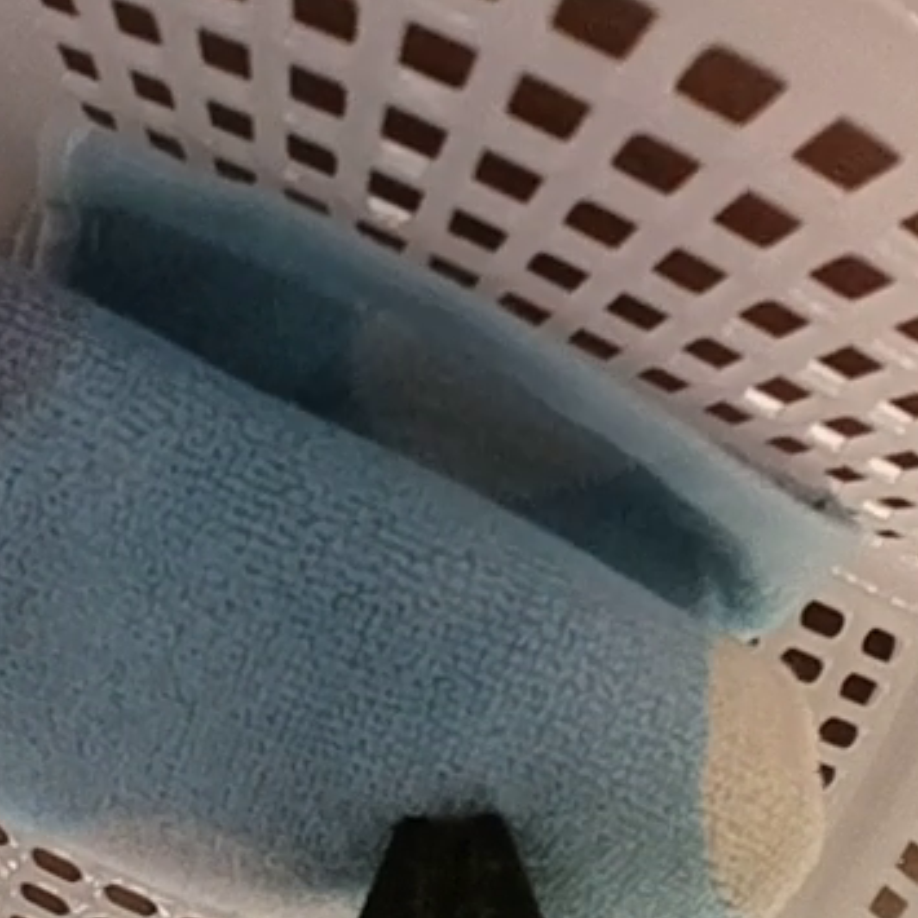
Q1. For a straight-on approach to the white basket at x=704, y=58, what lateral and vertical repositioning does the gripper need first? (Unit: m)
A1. right: 0.02, up: 0.09

